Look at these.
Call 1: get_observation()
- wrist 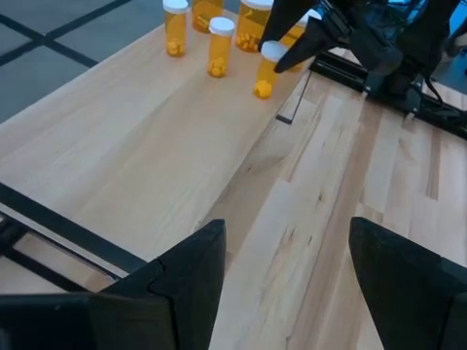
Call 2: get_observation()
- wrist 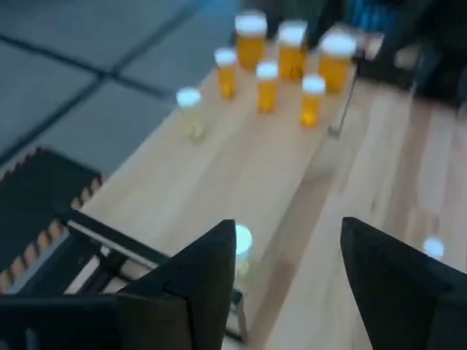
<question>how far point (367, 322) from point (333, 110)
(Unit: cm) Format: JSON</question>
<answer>{"answer_cm": 37.7}</answer>
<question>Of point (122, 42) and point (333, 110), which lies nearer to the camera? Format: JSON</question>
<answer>{"answer": "point (333, 110)"}</answer>
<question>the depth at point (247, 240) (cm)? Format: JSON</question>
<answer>{"answer_cm": 24.9}</answer>
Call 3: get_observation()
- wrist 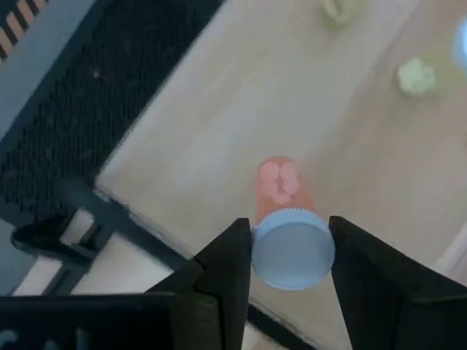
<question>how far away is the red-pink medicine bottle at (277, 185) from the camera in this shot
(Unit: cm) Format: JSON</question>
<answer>{"answer_cm": 12.4}</answer>
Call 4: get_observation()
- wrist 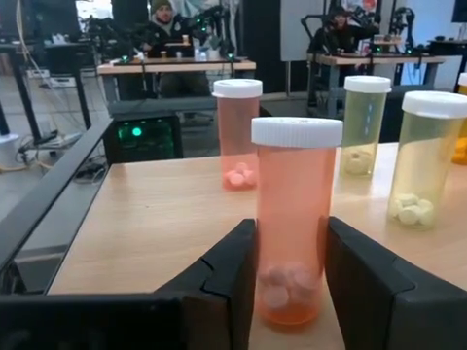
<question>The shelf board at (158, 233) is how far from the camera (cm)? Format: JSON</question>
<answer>{"answer_cm": 14.9}</answer>
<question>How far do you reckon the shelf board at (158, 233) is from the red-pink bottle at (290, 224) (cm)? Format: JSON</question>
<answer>{"answer_cm": 8.1}</answer>
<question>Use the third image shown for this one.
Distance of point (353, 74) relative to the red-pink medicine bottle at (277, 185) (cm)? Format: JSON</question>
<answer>{"answer_cm": 9.9}</answer>
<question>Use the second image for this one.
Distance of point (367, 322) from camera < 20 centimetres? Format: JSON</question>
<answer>{"answer": true}</answer>
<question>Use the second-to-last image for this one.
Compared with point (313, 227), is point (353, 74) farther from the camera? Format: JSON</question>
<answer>{"answer": true}</answer>
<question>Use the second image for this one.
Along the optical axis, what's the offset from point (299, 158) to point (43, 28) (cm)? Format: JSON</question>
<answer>{"answer_cm": 223.9}</answer>
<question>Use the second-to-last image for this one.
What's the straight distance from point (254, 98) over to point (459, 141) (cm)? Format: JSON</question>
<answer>{"answer_cm": 12.7}</answer>
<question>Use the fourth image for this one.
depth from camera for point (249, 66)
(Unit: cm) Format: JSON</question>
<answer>{"answer_cm": 270.2}</answer>
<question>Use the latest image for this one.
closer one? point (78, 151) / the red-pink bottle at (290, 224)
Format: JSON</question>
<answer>{"answer": "red-pink bottle at (290, 224)"}</answer>
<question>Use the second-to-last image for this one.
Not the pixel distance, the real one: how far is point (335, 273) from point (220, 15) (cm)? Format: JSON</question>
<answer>{"answer_cm": 15.3}</answer>
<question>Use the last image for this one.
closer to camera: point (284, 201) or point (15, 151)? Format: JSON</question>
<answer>{"answer": "point (284, 201)"}</answer>
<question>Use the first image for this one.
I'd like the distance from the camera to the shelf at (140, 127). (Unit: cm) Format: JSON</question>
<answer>{"answer_cm": 31.0}</answer>
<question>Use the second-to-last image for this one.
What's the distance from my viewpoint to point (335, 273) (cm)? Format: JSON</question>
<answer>{"answer_cm": 9.3}</answer>
